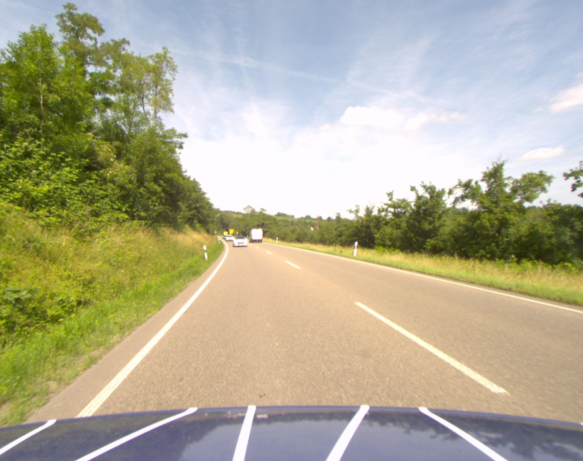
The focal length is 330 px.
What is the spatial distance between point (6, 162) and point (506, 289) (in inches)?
593

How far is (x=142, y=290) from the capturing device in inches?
381

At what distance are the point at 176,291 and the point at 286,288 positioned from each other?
3.35 meters

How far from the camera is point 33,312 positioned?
222 inches

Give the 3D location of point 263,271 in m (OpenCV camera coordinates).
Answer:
(-1.42, 1.86, 15.11)

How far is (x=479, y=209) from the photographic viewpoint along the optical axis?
105 ft

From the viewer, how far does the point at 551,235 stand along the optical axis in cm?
2710

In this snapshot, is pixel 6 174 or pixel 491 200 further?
pixel 491 200

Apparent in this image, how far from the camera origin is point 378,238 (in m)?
46.5

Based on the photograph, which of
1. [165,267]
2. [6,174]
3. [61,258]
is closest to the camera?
[61,258]

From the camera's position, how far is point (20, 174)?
10.1m

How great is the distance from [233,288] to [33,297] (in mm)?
5684

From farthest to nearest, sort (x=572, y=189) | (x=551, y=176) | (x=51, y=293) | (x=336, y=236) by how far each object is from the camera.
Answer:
(x=336, y=236)
(x=551, y=176)
(x=572, y=189)
(x=51, y=293)

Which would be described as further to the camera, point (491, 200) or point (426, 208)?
point (426, 208)

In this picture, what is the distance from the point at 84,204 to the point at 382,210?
39.9 metres

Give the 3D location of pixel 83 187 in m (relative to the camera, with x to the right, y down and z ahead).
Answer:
(-8.78, -1.81, 13.05)

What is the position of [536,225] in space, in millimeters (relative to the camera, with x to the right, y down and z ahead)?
(18184, -336, 27690)

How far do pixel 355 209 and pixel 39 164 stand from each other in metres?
52.8

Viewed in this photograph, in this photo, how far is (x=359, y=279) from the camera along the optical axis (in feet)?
39.9

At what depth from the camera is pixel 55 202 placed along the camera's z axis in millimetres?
11192

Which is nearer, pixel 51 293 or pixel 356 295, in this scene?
pixel 51 293

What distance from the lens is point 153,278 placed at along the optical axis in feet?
40.5

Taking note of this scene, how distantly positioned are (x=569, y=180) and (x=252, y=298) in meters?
23.3
